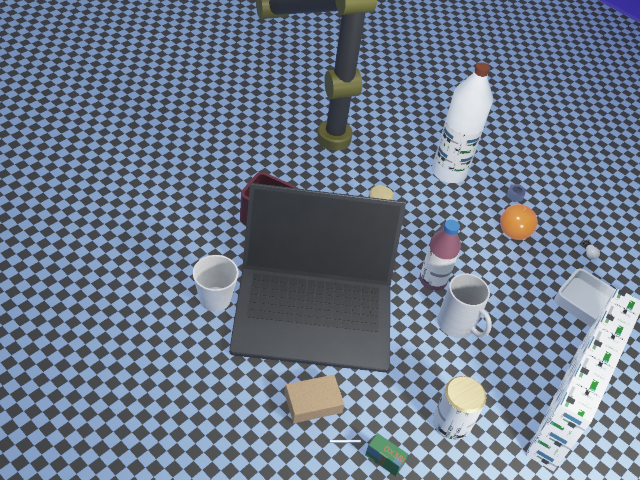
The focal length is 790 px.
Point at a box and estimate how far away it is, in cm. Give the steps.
Location: (386, 454)
Edge pixels: (369, 443), (402, 465)
Apparent span = √((402 - 369)² + (465 - 443)²) = 40 px
Real span ≈ 6.8 cm
Depth = focal length × real span / apparent span = 790 × 6.8 / 40 = 134.3 cm
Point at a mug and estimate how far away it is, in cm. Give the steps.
Location: (461, 314)
Edge pixels: (464, 274), (464, 337)
Apparent span = 337 - 274 = 63 px
Real span ≈ 12.8 cm
Depth = focal length × real span / apparent span = 790 × 12.8 / 63 = 160.5 cm
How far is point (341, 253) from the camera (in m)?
1.63
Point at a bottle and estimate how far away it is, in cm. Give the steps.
Location: (463, 126)
Edge pixels: (447, 116), (483, 128)
Apparent span = √((483 - 447)² + (128 - 116)²) = 38 px
Real span ≈ 8.6 cm
Depth = focal length × real span / apparent span = 790 × 8.6 / 38 = 178.8 cm
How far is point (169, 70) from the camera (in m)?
2.07
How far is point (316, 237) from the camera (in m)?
1.62
